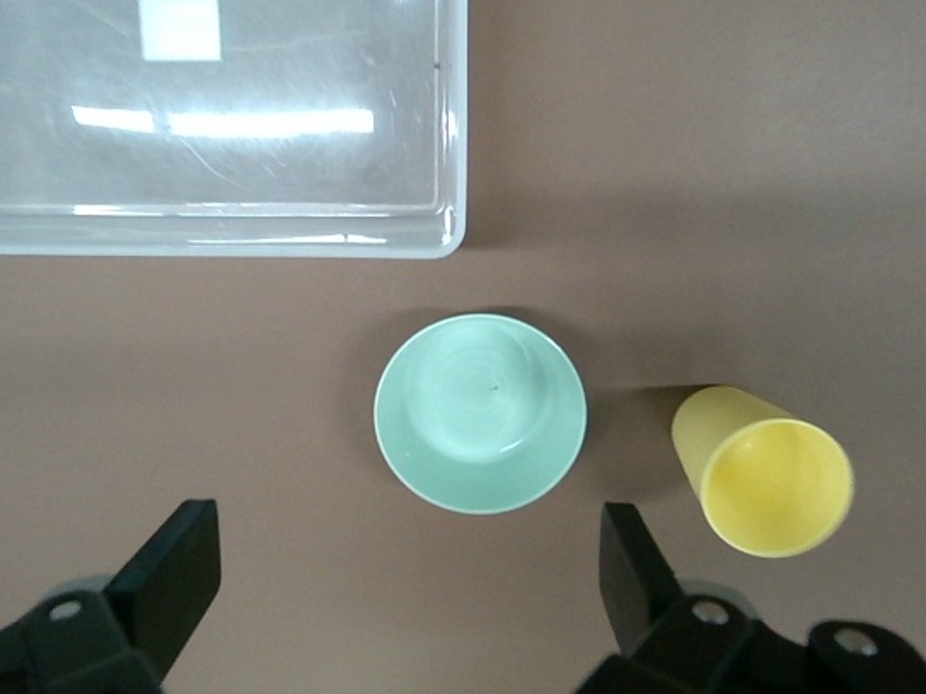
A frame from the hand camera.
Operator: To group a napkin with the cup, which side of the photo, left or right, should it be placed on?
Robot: right
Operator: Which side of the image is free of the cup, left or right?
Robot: left
